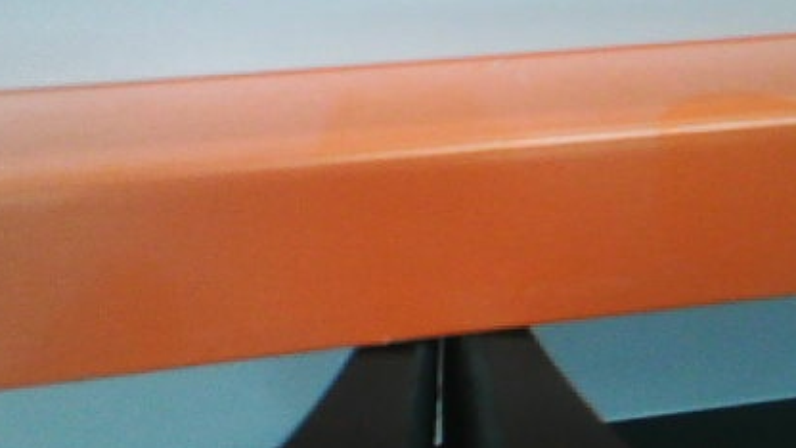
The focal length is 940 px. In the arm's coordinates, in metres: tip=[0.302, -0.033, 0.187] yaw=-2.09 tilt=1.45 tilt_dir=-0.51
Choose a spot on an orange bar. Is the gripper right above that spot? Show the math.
Orange bar: pixel (62, 232)
Going straight down, the gripper lands at: (445, 328)
Offset right in the image ≈ -0.037 m
Offset up in the image ≈ -0.018 m, after correcting for the viewing angle (in raw pixels, the point is above the landing spot)
Image right, in the arm's axes = (cos(yaw), sin(yaw)) = (cos(-2.09), sin(-2.09)) = (-0.496, -0.868)
Image up, in the arm's axes = (-sin(yaw), cos(yaw)) = (0.868, -0.496)
Move = offset right * image right + offset up * image up = -0.037 * (-0.496, -0.868) + (-0.018) * (0.868, -0.496) = (0.003, 0.041) m
Goal = tip + move = (0.302, -0.033) + (0.003, 0.041) = (0.305, 0.008) m
Length of the move = sqrt(0.003^2 + 0.041^2) = 0.041 m
Lined up (within 0.02 m)? 0.041 >= 0.02, so no
